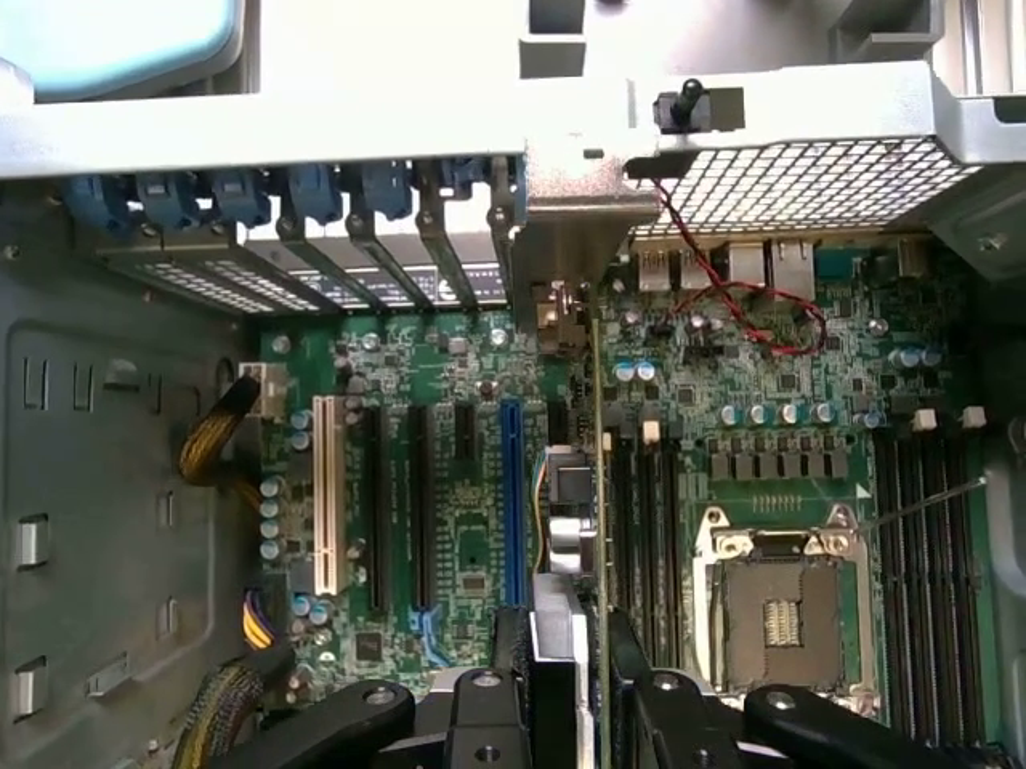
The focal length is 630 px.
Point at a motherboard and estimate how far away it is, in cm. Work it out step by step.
Position in the image: (754, 460)
Endpoints: (263, 500), (946, 490)
Size in the image = √((946 - 263)² + (500 - 490)²) = 683 px
Real size ≈ 30.1 cm
Distance = focal length × real size / size in the image = 630 × 30.1 / 683 = 27.8 cm
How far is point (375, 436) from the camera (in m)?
0.280
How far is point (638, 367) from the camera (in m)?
0.276
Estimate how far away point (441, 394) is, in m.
0.288
